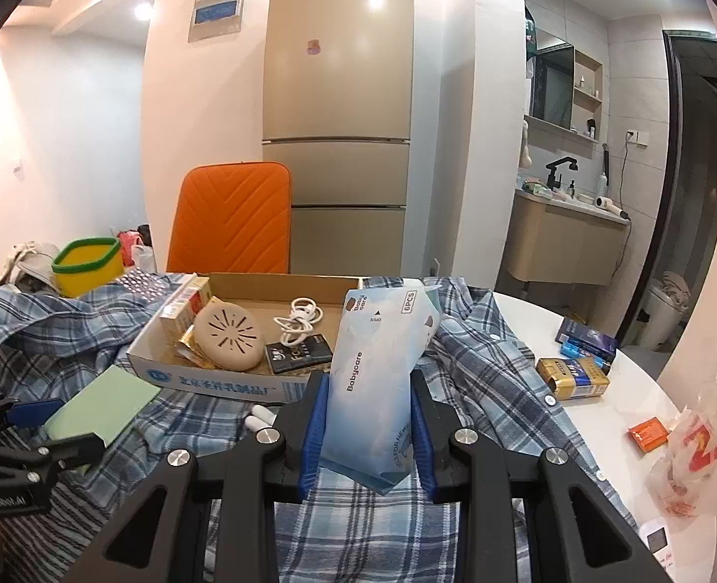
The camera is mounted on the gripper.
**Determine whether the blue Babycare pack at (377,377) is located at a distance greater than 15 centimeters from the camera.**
No.

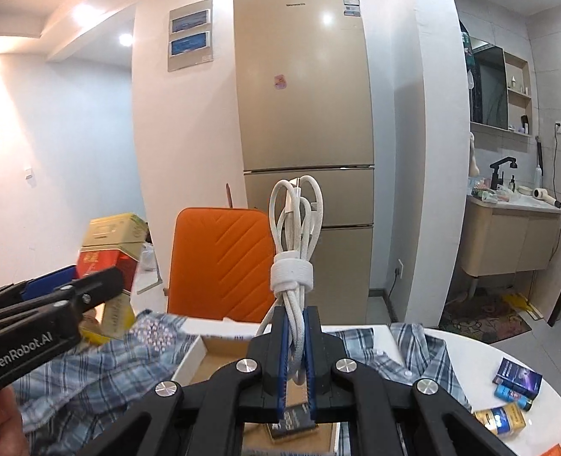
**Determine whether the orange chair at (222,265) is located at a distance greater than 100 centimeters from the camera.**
No.

